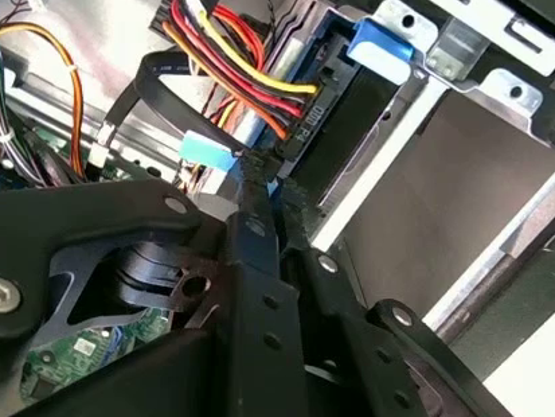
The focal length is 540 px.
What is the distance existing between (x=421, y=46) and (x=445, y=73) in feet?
0.046

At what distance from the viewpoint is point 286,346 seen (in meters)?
0.083

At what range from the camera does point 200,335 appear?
0.088m

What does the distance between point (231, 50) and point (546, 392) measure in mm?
375

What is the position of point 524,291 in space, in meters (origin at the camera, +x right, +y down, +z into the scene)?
(0.070, 0.024, 0.159)

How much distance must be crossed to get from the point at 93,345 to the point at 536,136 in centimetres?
30.2

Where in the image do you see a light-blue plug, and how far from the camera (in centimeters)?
(206, 152), 16.3 centimeters

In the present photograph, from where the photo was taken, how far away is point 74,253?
0.087m

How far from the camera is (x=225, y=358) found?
7.7 cm

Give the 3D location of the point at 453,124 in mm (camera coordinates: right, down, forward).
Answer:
(83, -40, 266)

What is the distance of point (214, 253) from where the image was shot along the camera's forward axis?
11.6cm

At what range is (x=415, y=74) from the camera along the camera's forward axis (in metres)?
0.156

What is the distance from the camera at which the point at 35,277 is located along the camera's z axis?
0.073 meters

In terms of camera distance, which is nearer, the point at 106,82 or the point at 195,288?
the point at 195,288

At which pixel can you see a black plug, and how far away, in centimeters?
(309, 116), 14.8 centimeters

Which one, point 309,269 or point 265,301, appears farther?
point 309,269

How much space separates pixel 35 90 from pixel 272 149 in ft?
0.645

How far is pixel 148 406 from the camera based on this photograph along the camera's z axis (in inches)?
2.70

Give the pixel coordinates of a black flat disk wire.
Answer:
(156,81)

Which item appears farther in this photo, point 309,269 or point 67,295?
point 309,269
